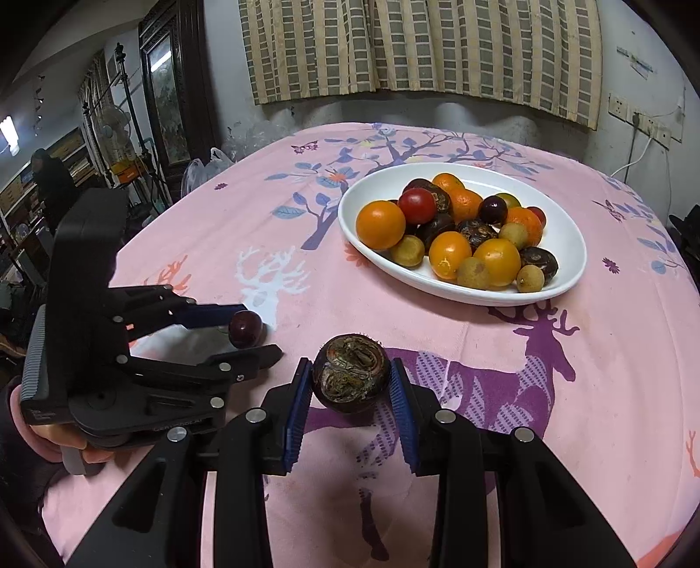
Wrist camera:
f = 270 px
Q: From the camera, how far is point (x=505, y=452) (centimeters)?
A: approx. 6.2 centimeters
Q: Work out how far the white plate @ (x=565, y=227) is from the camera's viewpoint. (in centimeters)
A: approx. 21.4 centimeters
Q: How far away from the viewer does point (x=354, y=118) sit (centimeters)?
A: approx. 95.8 centimeters
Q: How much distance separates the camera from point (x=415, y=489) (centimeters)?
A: approx. 11.5 centimeters
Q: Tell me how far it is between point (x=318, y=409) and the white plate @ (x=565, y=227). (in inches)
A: approx. 11.5 inches
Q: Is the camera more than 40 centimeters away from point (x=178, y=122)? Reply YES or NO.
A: YES
